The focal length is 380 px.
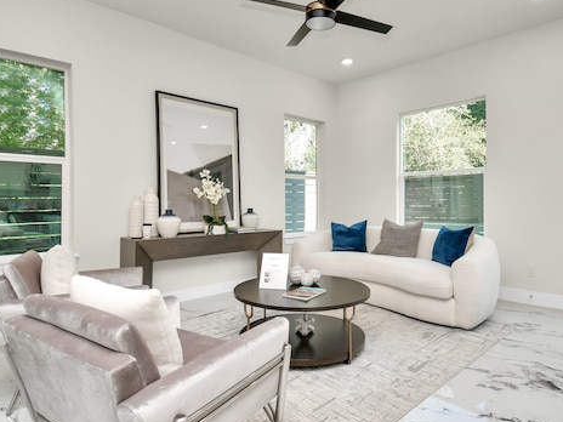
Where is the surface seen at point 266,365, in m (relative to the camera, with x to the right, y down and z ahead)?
(-0.06, 0.58, 1.45)

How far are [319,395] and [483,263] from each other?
1.89 meters

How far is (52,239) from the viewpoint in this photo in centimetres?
349

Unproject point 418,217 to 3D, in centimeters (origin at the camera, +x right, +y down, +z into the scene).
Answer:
(182, 9, 504)

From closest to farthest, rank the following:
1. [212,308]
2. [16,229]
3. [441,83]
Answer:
[16,229] < [212,308] < [441,83]

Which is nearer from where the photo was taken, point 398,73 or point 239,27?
point 239,27

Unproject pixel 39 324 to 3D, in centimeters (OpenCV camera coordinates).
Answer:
(-81, 38, 129)

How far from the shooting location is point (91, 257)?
140 inches

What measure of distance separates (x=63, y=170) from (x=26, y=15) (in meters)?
1.33

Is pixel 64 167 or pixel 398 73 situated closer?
pixel 64 167

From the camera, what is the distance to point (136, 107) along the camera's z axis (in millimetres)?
3834

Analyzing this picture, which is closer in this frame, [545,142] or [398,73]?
[545,142]

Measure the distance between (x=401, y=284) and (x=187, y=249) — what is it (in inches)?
81.7

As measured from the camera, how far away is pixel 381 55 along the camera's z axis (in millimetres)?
4699

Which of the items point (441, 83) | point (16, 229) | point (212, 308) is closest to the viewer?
point (16, 229)

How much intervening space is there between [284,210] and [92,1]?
10.4 feet

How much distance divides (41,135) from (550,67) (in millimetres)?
4994

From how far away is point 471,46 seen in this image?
4404 millimetres

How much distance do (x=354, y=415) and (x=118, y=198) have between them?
2.89 m

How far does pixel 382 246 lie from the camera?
4234 mm

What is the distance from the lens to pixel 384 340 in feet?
9.70

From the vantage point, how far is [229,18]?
380 cm

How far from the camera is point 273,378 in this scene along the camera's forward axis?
154cm
